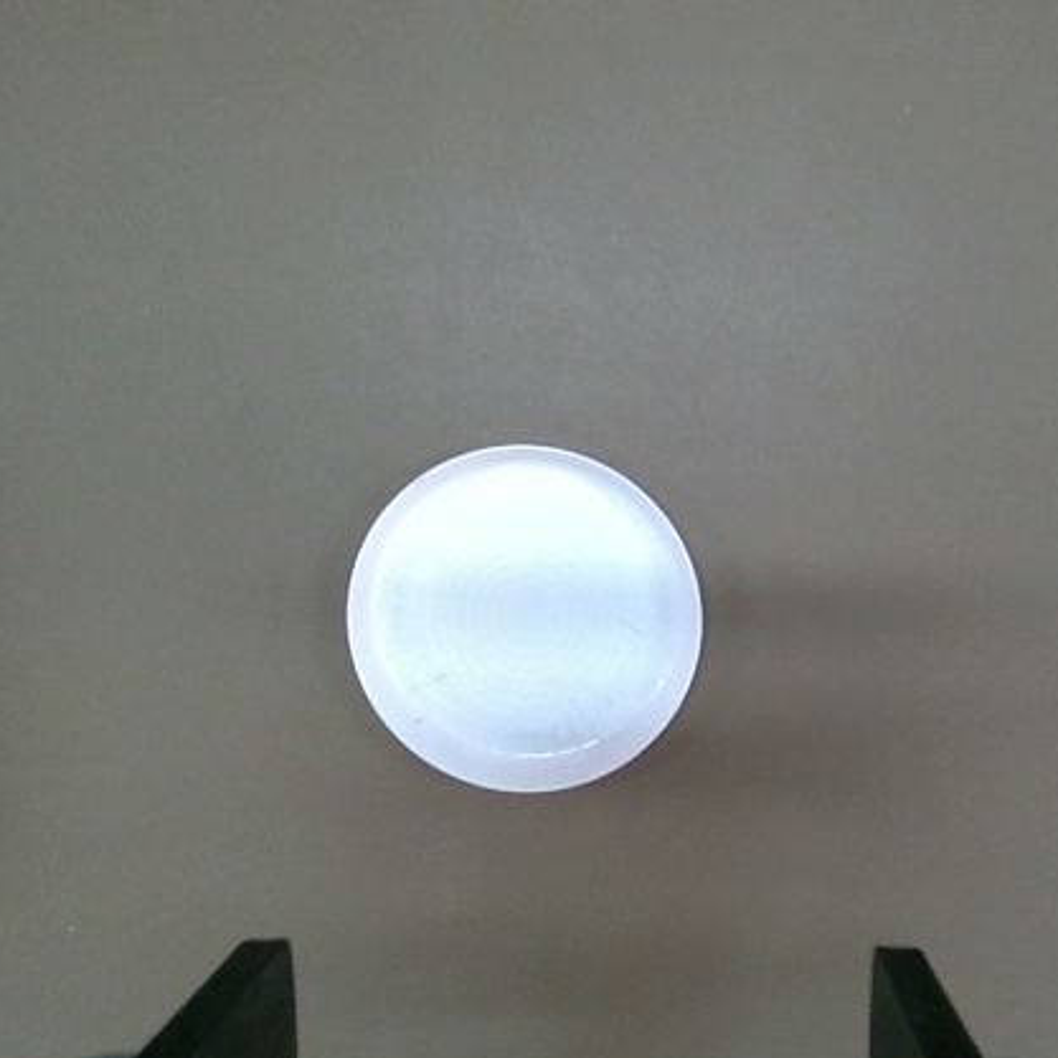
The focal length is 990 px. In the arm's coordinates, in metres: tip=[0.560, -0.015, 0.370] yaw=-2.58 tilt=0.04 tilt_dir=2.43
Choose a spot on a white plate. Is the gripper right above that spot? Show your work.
White plate: at (523, 610)
Spot straight below the gripper: (619, 617)
Error right in the image ≈ -0.052 m
Error up in the image ≈ 0.004 m
Image right, in the arm's axes = (cos(yaw), sin(yaw)) = (cos(-2.58), sin(-2.58)) = (-0.846, -0.533)
Image up, in the arm's axes = (-sin(yaw), cos(yaw)) = (0.533, -0.846)
Move = error right · image right + error up · image up = -0.052 · (-0.846, -0.533) + 0.004 · (0.533, -0.846) = (0.046, 0.024) m
Target = tip + move = (0.560, -0.015) + (0.046, 0.024) = (0.606, 0.009) m
Length of the move = √(0.046² + 0.024²) = 0.052 m
Lined up (within 0.02 m)? 0.052 ≥ 0.02, so no
